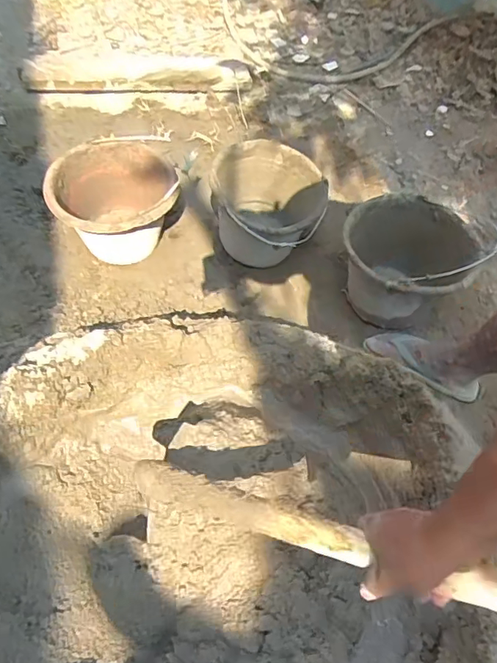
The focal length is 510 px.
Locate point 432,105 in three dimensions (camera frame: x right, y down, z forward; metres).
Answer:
(0.655, -0.802, 1.832)

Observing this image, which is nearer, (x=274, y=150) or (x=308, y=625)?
(x=308, y=625)

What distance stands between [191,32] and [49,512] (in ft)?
6.600

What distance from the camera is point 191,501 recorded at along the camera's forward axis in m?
0.626

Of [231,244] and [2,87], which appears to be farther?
[2,87]

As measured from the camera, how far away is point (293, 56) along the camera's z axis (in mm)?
2052

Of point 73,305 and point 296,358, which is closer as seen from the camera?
point 296,358

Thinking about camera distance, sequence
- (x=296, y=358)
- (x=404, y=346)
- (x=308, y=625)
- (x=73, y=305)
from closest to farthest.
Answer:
(x=308, y=625) < (x=296, y=358) < (x=404, y=346) < (x=73, y=305)

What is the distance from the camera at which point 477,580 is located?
427mm

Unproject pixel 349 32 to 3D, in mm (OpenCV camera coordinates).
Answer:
(408, -1190, 2089)

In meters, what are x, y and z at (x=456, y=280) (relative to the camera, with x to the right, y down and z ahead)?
(0.435, -0.106, 1.050)

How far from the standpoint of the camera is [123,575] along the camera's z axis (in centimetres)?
80.1

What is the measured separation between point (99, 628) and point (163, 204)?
892mm

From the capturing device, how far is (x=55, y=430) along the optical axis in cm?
87.2

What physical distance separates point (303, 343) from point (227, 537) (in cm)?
36.1

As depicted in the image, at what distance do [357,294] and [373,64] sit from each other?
4.059 ft

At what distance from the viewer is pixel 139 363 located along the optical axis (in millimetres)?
892

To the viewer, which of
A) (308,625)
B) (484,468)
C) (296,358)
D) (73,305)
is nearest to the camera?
(484,468)

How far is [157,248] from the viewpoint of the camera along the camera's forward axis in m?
1.397

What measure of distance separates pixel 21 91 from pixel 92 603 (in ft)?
5.607

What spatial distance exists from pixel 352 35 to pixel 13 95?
129.8 centimetres

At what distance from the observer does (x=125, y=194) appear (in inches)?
54.75

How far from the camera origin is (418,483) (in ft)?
2.574
